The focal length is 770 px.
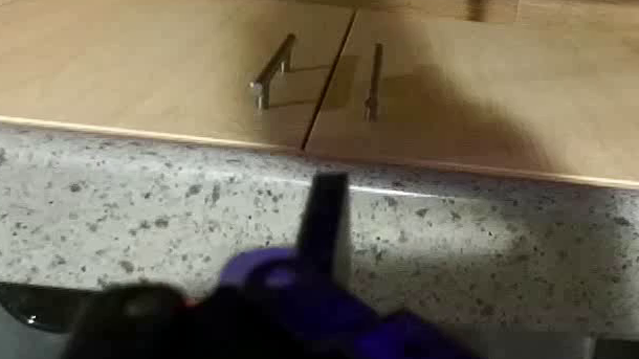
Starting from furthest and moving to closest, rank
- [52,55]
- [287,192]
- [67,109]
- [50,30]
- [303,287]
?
[50,30], [52,55], [67,109], [287,192], [303,287]

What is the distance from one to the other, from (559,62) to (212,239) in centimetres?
57.1

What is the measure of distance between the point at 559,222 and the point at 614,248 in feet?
0.13

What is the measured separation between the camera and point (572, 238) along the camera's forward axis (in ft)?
1.53

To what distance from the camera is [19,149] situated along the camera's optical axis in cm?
48.7

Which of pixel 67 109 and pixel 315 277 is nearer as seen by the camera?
pixel 315 277

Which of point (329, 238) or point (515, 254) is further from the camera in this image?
point (515, 254)

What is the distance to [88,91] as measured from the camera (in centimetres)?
62.0

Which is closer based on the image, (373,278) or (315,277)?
(315,277)

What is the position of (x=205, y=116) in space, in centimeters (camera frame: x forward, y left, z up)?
(58.6, 8.4, 4.8)

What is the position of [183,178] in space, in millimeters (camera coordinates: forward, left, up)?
(477, 80, 1)

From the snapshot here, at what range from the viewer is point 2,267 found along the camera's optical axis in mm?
518

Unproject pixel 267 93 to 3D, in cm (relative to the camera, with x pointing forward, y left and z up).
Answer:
(65.4, 4.3, 7.3)

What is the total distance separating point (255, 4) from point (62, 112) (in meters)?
0.61

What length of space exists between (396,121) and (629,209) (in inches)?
7.96

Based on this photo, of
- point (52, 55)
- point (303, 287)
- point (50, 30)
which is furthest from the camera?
point (50, 30)

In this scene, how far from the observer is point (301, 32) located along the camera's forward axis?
0.94 metres

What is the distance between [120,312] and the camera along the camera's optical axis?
110 millimetres

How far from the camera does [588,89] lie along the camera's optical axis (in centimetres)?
76.3

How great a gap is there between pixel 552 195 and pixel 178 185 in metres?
0.23

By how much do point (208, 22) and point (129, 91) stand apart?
13.47 inches

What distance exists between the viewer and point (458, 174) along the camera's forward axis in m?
0.49

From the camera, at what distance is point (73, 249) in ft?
1.66
